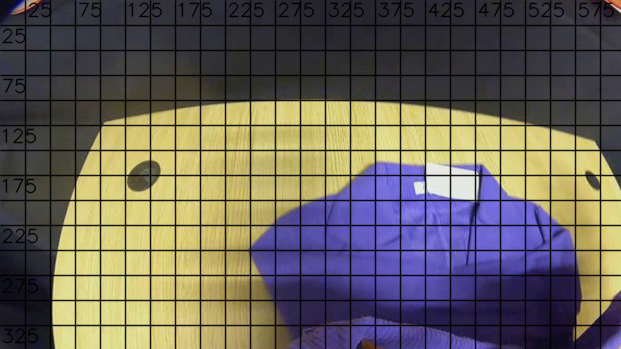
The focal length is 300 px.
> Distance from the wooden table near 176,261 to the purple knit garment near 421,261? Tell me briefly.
Approximately 30.8 centimeters.
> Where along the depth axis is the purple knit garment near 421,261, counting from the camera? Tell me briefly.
Depth: 31.9 centimeters.
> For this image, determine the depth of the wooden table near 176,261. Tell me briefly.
Somewhere near 32.4 centimeters.
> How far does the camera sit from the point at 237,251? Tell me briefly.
33.2 centimeters or so.
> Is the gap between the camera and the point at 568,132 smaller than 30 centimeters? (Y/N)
N
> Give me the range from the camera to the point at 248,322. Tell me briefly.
Approximately 28.0 centimeters.
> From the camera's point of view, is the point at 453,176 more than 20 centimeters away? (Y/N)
Y
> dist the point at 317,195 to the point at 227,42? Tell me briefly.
Just about 26.7 centimeters.
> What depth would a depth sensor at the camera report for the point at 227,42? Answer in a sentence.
It's roughly 34.1 centimeters from the lens.
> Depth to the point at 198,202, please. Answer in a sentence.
It's 37.0 centimeters away.
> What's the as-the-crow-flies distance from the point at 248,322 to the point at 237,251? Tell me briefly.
About 9.7 centimeters, straight-line.
